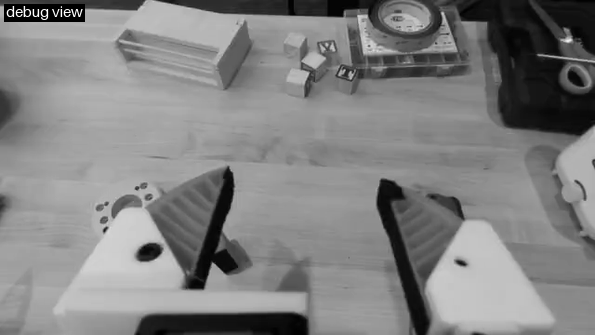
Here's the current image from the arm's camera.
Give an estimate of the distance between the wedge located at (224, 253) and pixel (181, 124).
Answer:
roughly 23.9 centimetres
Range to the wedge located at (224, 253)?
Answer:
roughly 36.0 centimetres
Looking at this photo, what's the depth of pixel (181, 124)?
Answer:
roughly 51.3 centimetres
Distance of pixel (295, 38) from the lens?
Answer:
roughly 55.7 centimetres
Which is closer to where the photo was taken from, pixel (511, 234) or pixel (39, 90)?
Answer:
pixel (511, 234)
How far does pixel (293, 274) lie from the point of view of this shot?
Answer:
roughly 40.1 centimetres
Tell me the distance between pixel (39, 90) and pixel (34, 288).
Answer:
roughly 32.7 centimetres
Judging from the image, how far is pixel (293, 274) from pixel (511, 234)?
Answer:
roughly 27.3 centimetres
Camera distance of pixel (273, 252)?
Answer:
roughly 41.5 centimetres
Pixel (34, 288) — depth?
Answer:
roughly 39.9 centimetres
